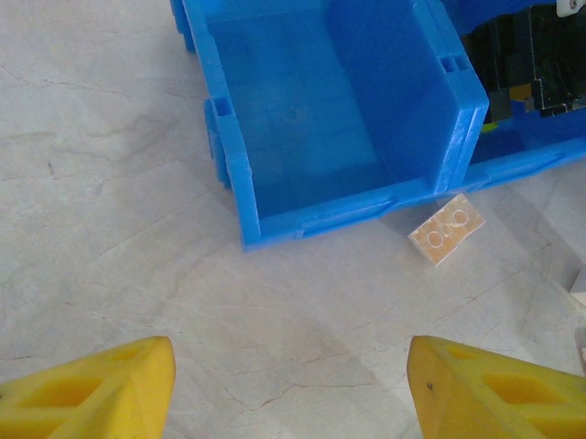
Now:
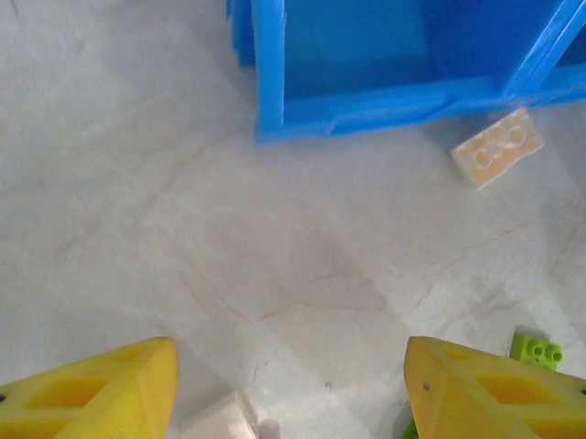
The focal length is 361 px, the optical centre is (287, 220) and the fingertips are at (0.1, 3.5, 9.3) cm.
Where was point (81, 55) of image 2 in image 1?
[100, 196]
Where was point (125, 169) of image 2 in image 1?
[137, 283]
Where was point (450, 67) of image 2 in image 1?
[394, 170]
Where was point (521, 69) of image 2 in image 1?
[443, 171]
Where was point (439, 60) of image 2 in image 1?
[386, 165]
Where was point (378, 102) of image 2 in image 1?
[337, 209]
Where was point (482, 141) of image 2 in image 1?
[432, 224]
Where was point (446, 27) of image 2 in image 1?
[385, 141]
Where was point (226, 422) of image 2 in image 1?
out of view
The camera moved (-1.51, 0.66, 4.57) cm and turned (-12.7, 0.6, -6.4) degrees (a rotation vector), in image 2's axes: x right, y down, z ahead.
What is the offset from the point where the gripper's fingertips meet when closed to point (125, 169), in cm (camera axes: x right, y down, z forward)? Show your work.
Same point in image 1: (137, 283)
Lens distortion: small, but the parallax is too slight for a reliable depth
Estimated depth ~ 22.4 cm
Right of the camera = (x - centre x) * depth / focal length = (125 - 287) * 22.4 / 361 = -10.1 cm
Down from the camera = (y - centre y) * depth / focal length = (169 - 220) * 22.4 / 361 = -3.2 cm
From the fingertips = (right, down, depth) - fingertips = (-10.1, -3.2, 22.4) - (0.1, 3.5, 9.3) = (-10.2, -6.7, 13.1) cm
Between the fingers? no
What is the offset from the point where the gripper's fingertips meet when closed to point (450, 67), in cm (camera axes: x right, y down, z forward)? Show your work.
Same point in image 1: (394, 170)
Lens distortion: small
Without the rotation = (394, 170) rotated by (12.7, -0.6, 6.4) degrees = (405, 98)
Shift in x = 405 - 450 = -45 px
Pixels from centre = 405 - 287 = 118 px
Depth = (focal length * move right - pixels from centre * move ahead) / shift = (361 * (-1.51) - 118 * 4.57) / (-45) = (-545.11 - 539.26) / (-45) = -1084.37 / (-45) = 24.1 cm
Right of the camera ~ 11.0 cm
Down from the camera ~ -10.4 cm
From the fingertips = (right, down, depth) - fingertips = (11.0, -10.4, 24.1) - (0.1, 3.5, 9.3) = (10.9, -13.9, 14.8) cm
Between the fingers? no
